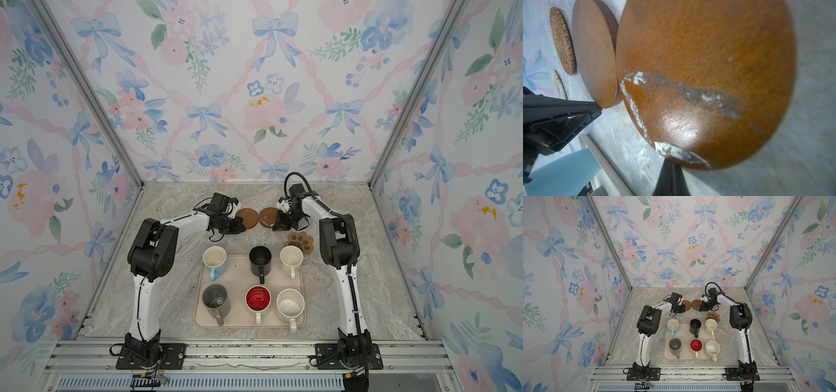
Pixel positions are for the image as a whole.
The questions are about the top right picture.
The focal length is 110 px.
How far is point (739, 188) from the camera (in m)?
0.066
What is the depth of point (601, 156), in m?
0.230
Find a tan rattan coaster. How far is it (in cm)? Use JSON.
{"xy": [561, 40], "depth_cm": 19.8}
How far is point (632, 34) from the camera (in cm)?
7.4
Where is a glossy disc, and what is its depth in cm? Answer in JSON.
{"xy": [706, 76], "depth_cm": 5.0}
